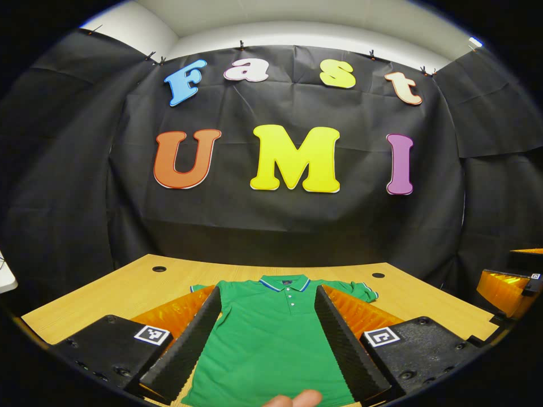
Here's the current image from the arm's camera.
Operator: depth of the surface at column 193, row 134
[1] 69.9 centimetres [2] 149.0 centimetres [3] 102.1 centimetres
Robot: 1
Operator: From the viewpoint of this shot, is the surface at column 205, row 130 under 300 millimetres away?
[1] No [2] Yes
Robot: 1
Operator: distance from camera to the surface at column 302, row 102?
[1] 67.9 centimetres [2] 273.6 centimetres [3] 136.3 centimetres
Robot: 1
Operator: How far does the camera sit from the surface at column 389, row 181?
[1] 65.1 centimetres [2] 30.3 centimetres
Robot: 1
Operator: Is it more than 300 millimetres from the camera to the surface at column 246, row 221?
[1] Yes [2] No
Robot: 1
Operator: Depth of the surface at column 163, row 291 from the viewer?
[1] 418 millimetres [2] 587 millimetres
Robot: 1
